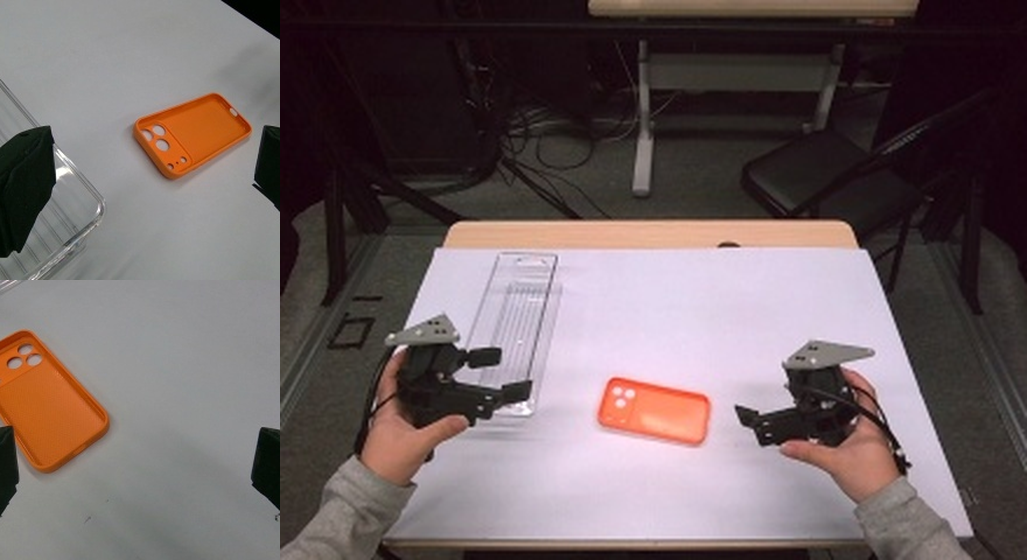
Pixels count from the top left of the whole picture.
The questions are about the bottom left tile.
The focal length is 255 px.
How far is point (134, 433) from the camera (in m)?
0.215
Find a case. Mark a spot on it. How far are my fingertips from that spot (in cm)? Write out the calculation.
Where the fingertips would meet: at (131, 434), depth ≈ 11.2 cm
Case: at (38, 403), depth ≈ 23.6 cm
Forward = object depth - fingertip depth = 23.6 - 11.2 = 12.4 cm
Right of the fingertips ≈ -7.6 cm
Down from the fingertips ≈ -2.2 cm
Distance = √(forward² + right² + down²) = √(12.4² + (-7.6)² + (-2.2)²) = 14.7 cm
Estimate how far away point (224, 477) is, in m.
0.190
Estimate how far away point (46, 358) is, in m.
0.263
